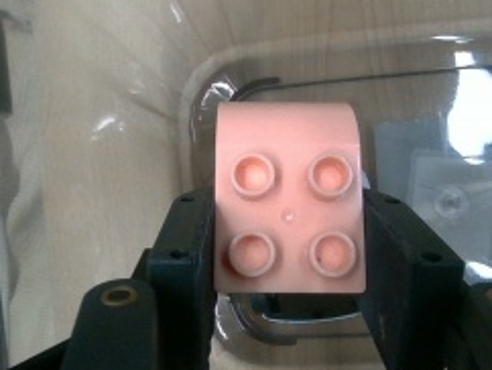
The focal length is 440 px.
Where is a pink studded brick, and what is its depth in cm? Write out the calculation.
Pixel: (289, 200)
Edge pixels: (214, 197), (362, 197)
Size in the image = 362 − 214 = 148 px
True size ≈ 3.5 cm
Distance = focal length × true size / size in the image = 440 × 3.5 / 148 = 10.4 cm
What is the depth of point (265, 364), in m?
0.178
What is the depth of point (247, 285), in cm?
10.2
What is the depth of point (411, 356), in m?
0.079
